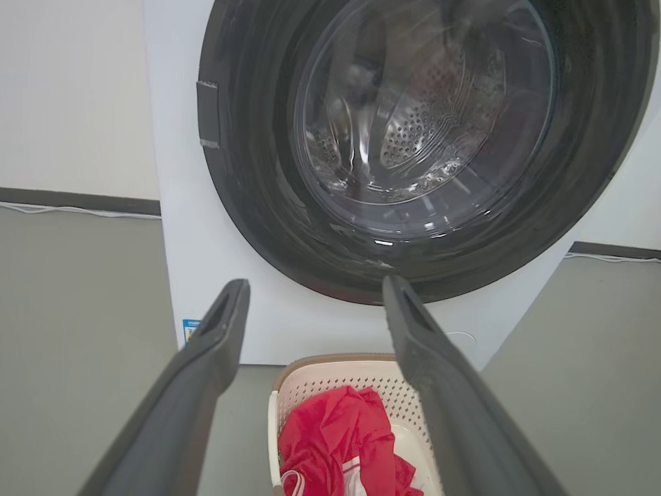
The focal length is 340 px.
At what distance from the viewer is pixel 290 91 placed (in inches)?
13.65

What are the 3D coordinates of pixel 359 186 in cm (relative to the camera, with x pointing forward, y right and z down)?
(45.4, 3.8, -8.4)

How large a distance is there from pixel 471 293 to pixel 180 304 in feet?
1.50

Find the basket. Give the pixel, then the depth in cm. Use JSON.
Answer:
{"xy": [337, 379], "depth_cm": 51.4}

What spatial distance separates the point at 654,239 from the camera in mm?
1086

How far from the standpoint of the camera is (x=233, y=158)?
35.5 cm

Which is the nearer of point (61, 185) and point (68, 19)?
point (68, 19)

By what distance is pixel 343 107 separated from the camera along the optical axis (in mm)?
394

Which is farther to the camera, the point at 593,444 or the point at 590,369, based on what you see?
the point at 590,369

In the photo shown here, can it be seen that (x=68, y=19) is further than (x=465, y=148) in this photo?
Yes

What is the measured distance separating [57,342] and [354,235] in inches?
22.79

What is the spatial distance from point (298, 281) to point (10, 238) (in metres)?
0.78

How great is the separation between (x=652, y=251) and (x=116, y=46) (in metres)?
1.66

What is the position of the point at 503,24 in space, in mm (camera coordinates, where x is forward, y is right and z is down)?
(339, 179, -232)

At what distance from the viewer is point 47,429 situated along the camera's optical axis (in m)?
0.48

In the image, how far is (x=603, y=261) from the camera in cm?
110.5

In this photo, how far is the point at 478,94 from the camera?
40.1 centimetres

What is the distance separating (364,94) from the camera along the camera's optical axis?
15.36 inches
